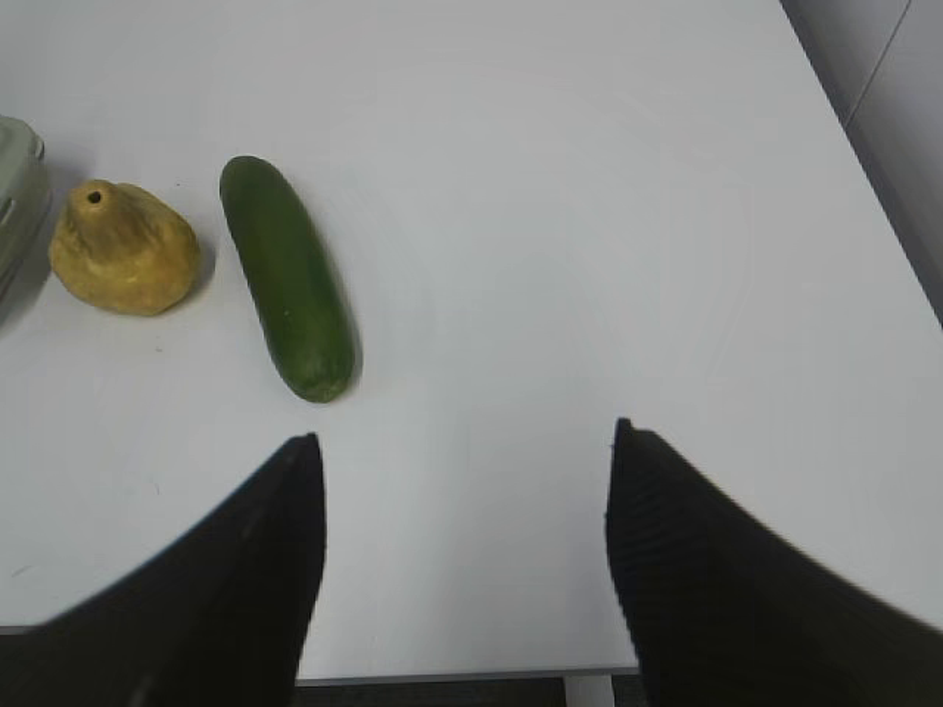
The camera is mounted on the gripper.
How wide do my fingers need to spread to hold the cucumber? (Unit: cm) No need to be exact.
approximately 4 cm

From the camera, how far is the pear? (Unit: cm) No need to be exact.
approximately 36 cm

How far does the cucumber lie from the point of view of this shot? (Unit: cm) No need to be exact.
approximately 37 cm

